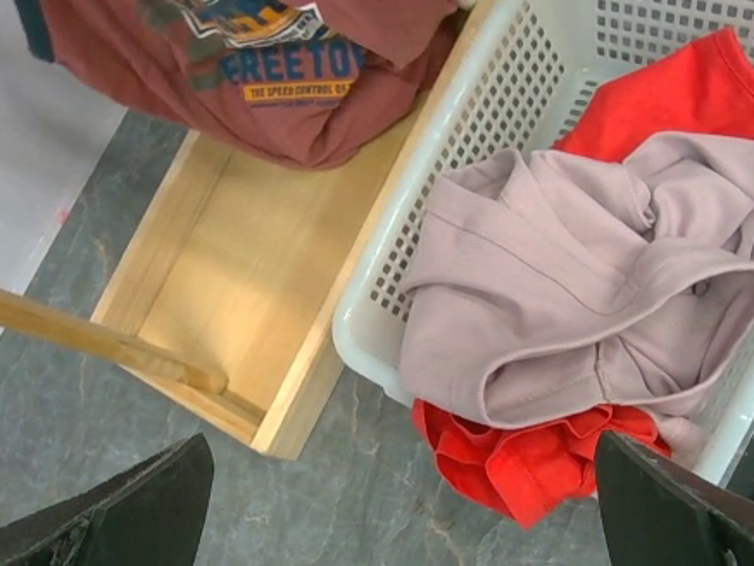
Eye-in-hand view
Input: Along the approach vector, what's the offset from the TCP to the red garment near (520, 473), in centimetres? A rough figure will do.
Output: Approx. 11 cm.
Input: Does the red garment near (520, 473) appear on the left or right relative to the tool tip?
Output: Right.
